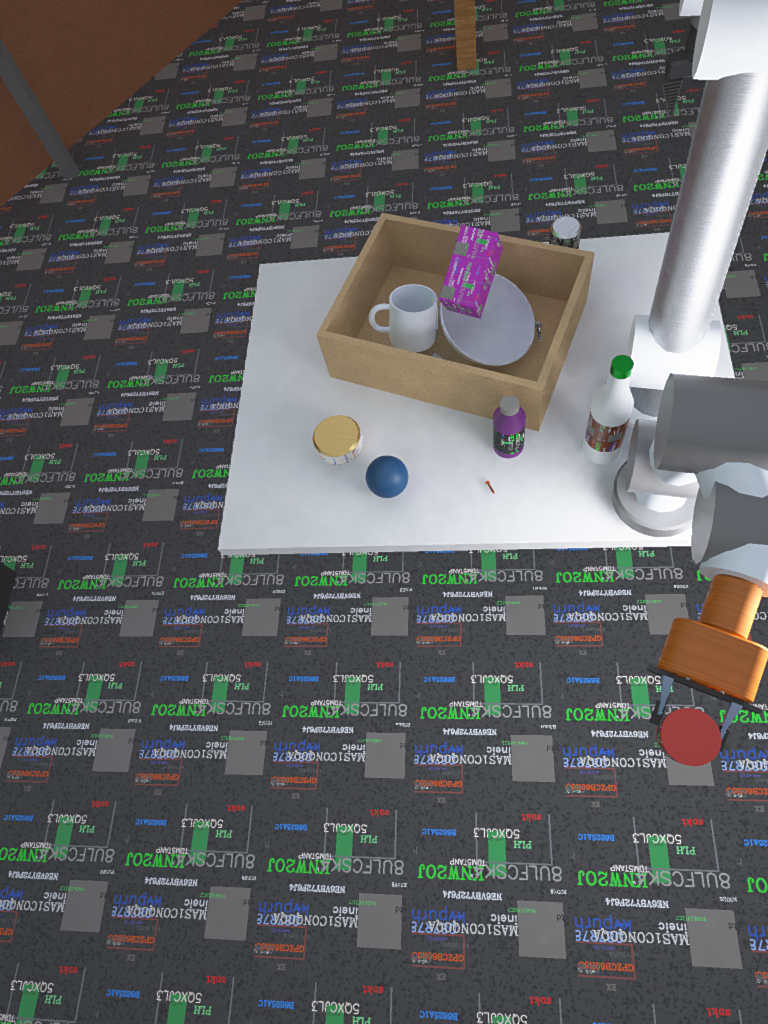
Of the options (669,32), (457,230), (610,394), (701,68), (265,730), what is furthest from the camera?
(669,32)

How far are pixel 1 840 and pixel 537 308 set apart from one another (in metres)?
1.91

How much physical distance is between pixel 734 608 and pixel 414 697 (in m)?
1.30

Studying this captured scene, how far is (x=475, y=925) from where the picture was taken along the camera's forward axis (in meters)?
1.70

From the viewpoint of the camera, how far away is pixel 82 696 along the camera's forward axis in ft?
6.83

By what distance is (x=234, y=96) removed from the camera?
10.567ft

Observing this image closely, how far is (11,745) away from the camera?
6.715ft

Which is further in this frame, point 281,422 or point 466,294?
point 281,422

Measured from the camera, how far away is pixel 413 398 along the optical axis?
1.30 metres

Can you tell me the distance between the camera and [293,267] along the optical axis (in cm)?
149.0

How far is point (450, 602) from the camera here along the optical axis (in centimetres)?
205.4

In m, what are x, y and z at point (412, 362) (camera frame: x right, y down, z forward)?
(0.048, -0.249, 1.206)

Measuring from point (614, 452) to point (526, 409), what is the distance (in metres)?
0.16

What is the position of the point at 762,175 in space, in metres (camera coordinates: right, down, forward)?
(1.358, -1.207, 2.593)

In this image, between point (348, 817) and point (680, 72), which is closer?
point (680, 72)

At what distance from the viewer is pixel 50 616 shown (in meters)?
2.21

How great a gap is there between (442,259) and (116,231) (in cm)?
206.9

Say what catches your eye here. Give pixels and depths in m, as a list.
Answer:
- bottle [689, 737]: 0.701 m
- bowl [494, 328]: 1.332 m
